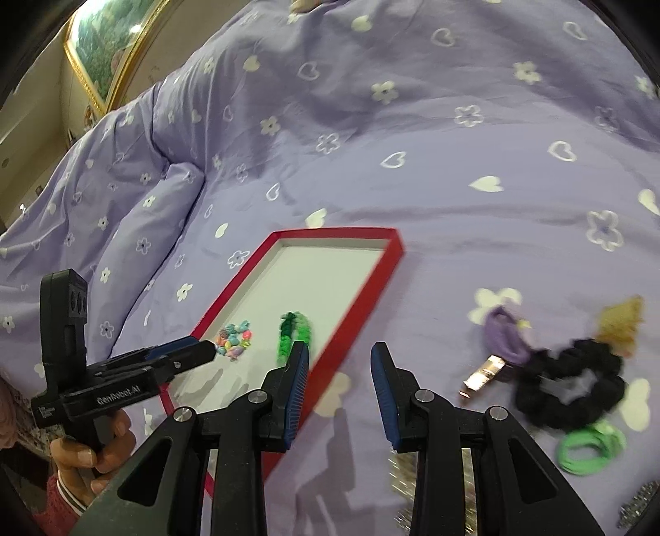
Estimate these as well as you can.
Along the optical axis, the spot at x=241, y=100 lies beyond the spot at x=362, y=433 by 261 mm.
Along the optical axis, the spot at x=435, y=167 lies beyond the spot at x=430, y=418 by 212 mm.
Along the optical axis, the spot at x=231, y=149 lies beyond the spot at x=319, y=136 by 110 mm.
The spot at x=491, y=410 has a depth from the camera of 68 mm.
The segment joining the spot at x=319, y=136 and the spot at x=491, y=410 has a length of 470 mm.
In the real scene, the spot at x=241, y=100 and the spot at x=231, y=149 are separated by 134 mm, point to point.
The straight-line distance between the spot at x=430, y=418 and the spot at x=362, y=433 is 106 mm.
